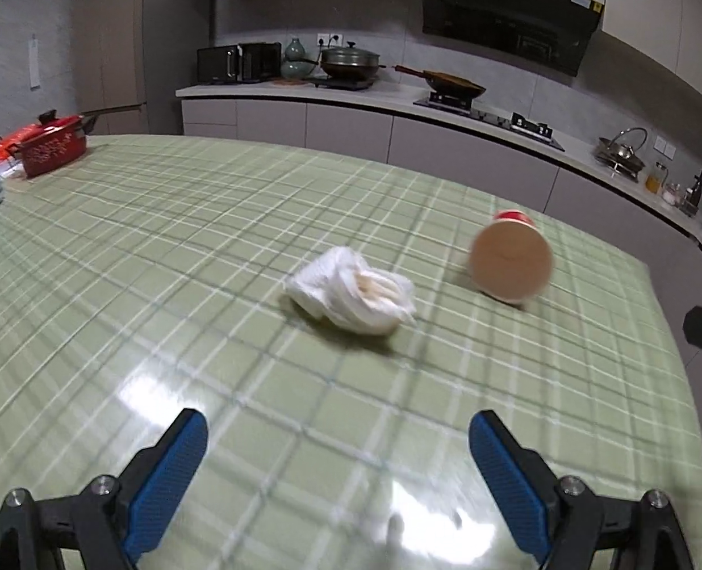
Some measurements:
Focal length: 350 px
1. need distance point (x=91, y=77) to point (x=526, y=518)
Use inches.
Best guess: 108.4 inches.
2. Need depth of point (x=359, y=185) from the camera. Use inches.
That's 16.7 inches.
3. What is the true 3D distance from point (x=359, y=185) to point (x=218, y=279) (inches)?
Straight line: 9.3 inches.
4. Give the range difference of point (x=309, y=103) relative to point (x=81, y=279). Use inches.
About 50.8 inches further away.
